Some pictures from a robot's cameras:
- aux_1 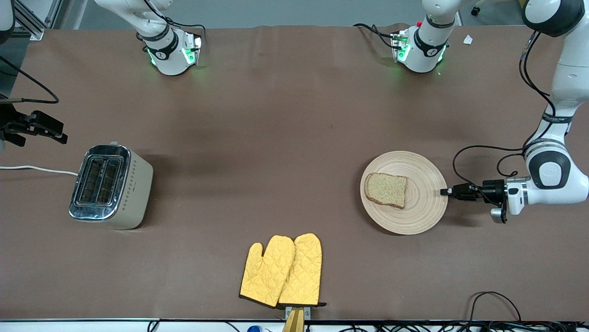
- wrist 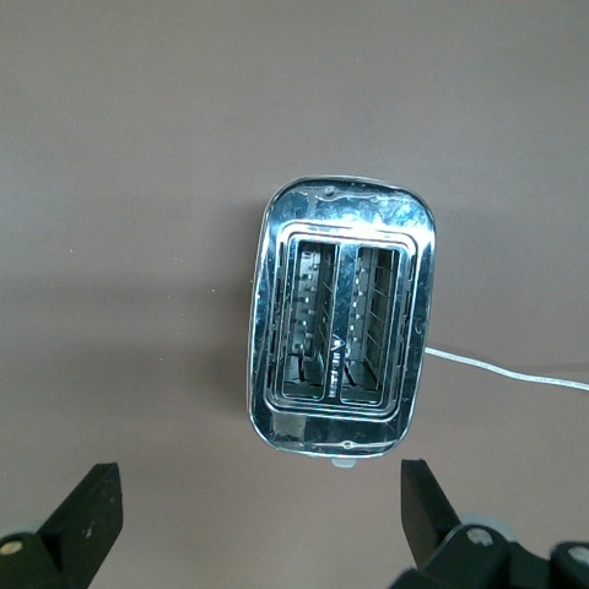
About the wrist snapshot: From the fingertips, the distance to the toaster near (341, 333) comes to 10.2 in.
